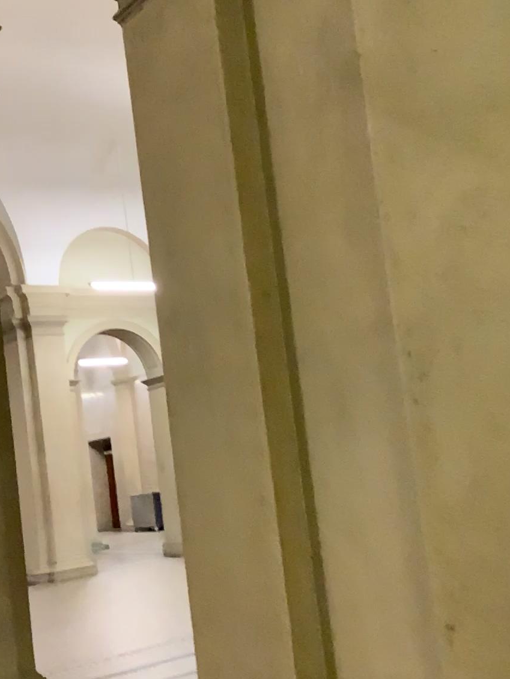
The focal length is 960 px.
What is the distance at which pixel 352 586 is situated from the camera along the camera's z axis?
100 inches

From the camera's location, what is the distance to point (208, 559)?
2.92 meters

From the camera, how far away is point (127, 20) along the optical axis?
129 inches

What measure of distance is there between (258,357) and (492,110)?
1.03 meters

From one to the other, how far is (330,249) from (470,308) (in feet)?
1.97

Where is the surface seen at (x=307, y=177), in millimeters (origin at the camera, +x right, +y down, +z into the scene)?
(147, -451, 2685)

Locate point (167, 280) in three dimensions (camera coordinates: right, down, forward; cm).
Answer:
(-28, -19, 305)

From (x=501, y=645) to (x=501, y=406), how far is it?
0.52m

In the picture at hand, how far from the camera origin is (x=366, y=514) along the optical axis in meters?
2.49

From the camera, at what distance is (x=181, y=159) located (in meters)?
3.00

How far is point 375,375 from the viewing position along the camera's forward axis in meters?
2.42

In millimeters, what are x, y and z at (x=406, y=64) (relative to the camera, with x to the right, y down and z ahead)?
(349, -631, 2224)

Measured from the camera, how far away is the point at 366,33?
2315 millimetres

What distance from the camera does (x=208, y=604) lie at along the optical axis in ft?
9.62

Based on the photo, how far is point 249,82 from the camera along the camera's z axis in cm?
283
